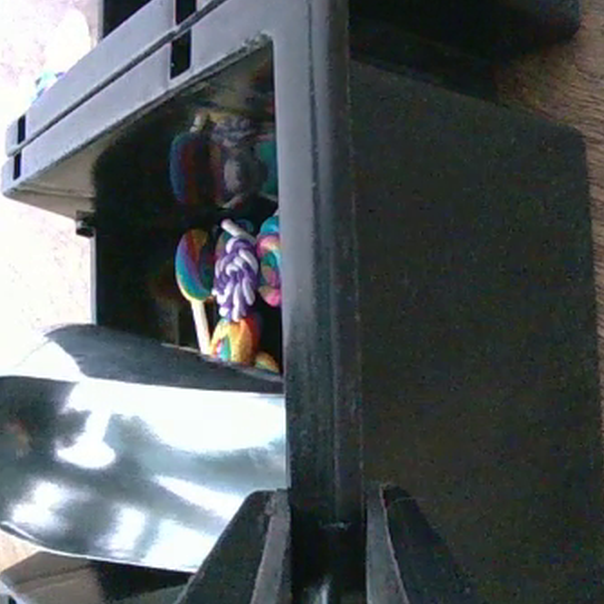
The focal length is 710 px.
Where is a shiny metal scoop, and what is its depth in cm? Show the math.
Position in the image: (123, 445)
Edge pixels: (85, 556), (136, 338)
Size in pixels = √((136 - 85)² + (556 - 338)²) = 224 px
True size ≈ 5.1 cm
Distance from the camera = focal length × true size / size in pixels = 710 × 5.1 / 224 = 16.2 cm
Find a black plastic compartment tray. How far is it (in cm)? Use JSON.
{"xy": [440, 288], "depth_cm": 10.8}
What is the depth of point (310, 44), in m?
0.09
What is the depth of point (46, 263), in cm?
40.7
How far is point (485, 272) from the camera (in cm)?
11.6
